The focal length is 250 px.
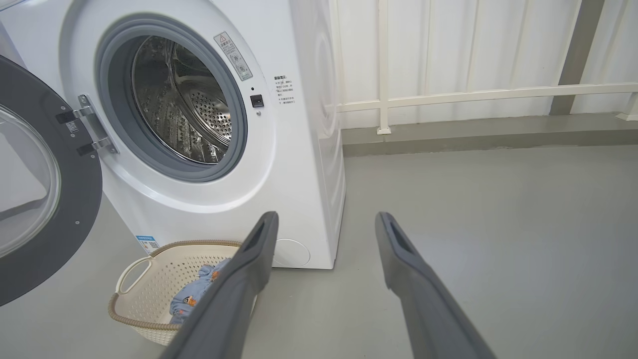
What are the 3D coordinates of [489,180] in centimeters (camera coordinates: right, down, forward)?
(61.7, 0.5, 87.1)

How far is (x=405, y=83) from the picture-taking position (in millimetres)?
1138

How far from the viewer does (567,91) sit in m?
0.999

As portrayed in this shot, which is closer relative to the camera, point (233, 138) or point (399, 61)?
point (233, 138)

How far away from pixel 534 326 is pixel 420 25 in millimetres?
1078

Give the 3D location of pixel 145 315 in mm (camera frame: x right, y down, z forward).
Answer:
(-388, 312, 554)

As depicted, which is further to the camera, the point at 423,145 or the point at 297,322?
the point at 423,145

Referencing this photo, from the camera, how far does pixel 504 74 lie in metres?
1.036

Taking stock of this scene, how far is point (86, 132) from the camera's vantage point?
1.664 feet

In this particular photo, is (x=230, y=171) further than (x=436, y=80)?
No

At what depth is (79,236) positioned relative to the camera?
49.9 cm

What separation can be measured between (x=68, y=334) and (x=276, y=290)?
0.542m

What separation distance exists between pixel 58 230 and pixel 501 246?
3.238 feet

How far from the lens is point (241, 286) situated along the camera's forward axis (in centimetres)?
7.3

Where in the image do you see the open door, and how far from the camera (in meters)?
[75,210], 0.486 meters

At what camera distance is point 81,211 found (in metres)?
0.499

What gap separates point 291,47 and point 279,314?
0.544 metres

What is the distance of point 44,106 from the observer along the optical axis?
44.1 centimetres

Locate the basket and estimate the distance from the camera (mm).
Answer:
[144,283], 572 mm

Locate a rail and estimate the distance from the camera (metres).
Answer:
[474,95], 1.063 metres
